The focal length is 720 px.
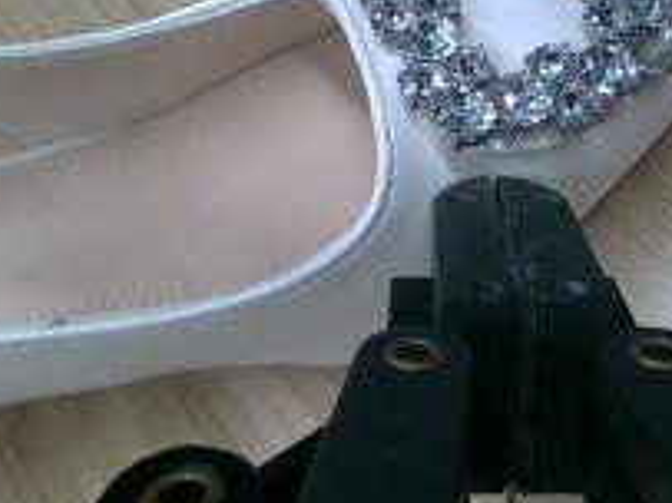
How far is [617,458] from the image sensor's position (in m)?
0.067

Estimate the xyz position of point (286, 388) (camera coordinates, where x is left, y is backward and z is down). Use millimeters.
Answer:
(9, -147, 27)

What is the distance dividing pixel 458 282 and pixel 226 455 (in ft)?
0.099

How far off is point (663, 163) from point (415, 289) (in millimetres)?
64

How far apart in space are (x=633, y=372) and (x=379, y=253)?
4.6cm

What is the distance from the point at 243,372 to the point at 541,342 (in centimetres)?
9.0

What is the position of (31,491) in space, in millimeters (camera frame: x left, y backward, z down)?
(64, -168, 51)

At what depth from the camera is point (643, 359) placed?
68 mm

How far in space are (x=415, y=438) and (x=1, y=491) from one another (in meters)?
0.142

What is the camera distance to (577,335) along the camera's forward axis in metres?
0.074

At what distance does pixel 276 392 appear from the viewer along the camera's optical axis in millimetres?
148

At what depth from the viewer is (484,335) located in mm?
76

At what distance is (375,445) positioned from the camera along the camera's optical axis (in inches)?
2.37

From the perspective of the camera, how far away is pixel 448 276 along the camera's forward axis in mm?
79

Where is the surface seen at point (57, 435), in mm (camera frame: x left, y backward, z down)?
(60, -170, 40)

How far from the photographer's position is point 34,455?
0.172 metres

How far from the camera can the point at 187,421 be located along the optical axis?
0.155m
